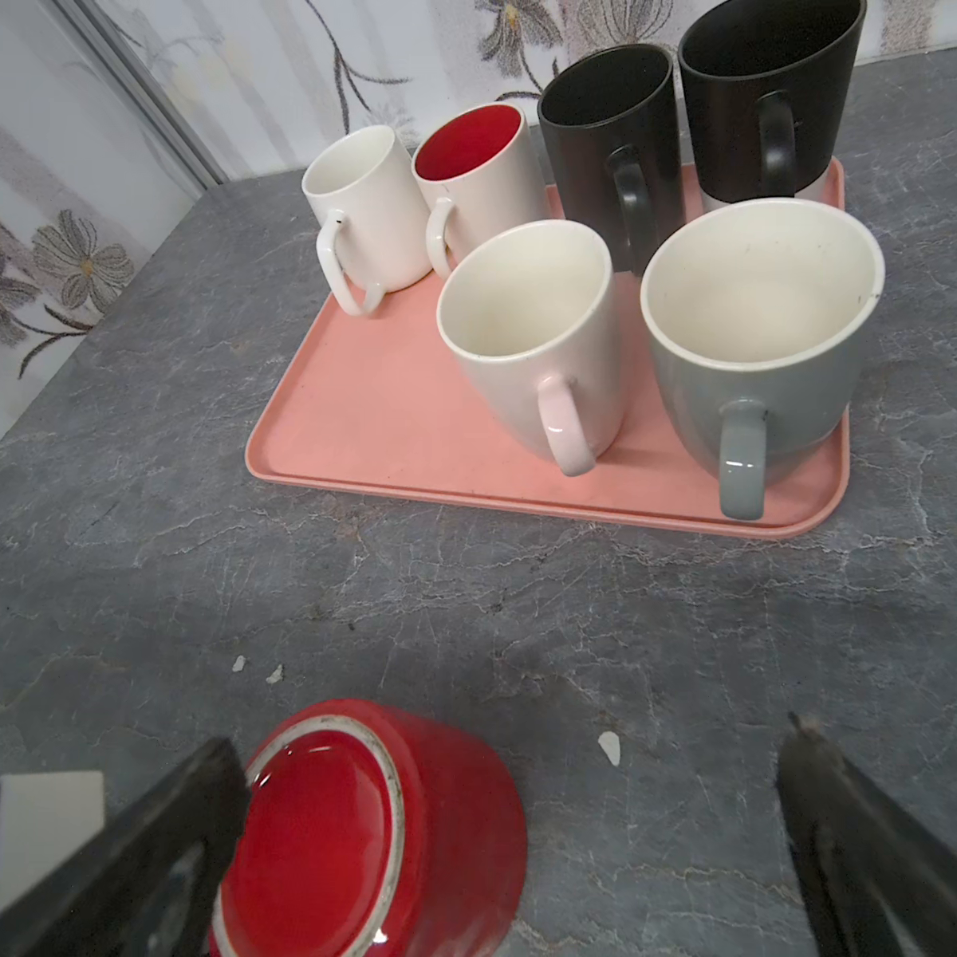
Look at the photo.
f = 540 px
Operator: I'm trying to figure out where the handle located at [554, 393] is compared to the tips of the gripper fingers. Can you give me x, y, z in centimeters? The axes follow the camera: x right, y down, z forward.
Robot: [2.0, -7.6, 12.4]
Operator: What is the vector from the point where the gripper's fingertips close together to the mug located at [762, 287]? Camera axes: x right, y down, z forward. Unit: centimeters.
Robot: [11.1, -12.0, 14.0]
